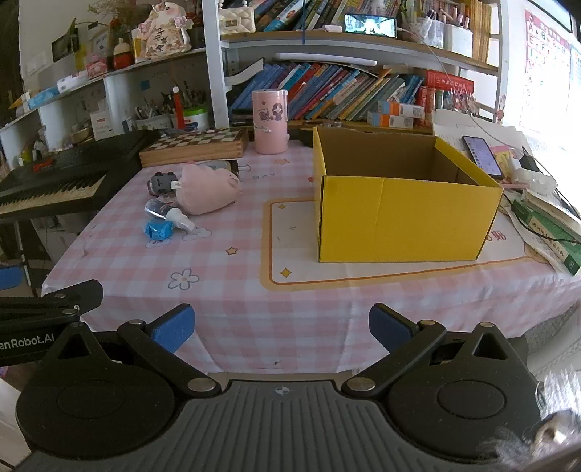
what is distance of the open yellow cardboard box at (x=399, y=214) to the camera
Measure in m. Roughly 0.286 meters from the viewpoint.
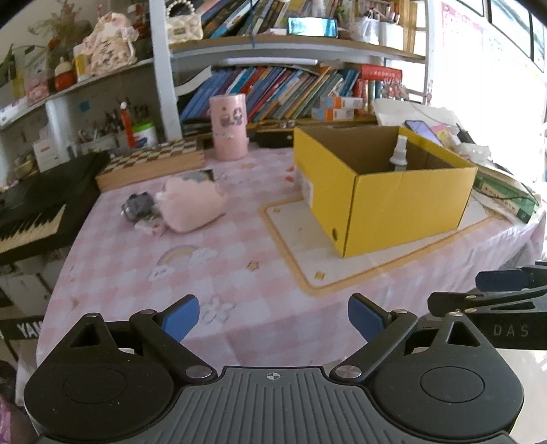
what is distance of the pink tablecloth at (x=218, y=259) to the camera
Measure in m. Roughly 0.336 meters from the viewpoint.
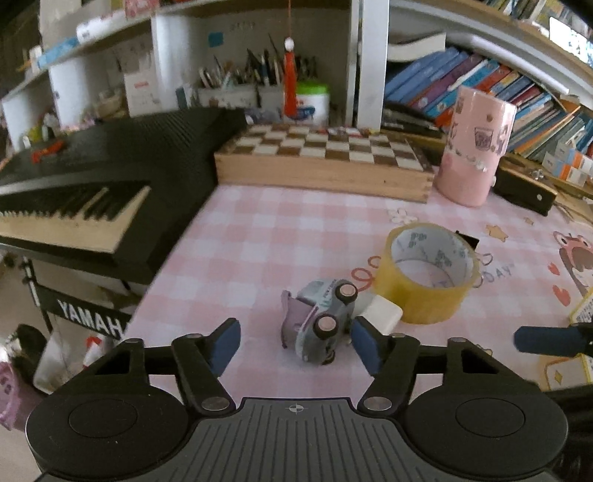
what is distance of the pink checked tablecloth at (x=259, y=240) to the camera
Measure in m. Roughly 0.281 meters from the viewpoint.
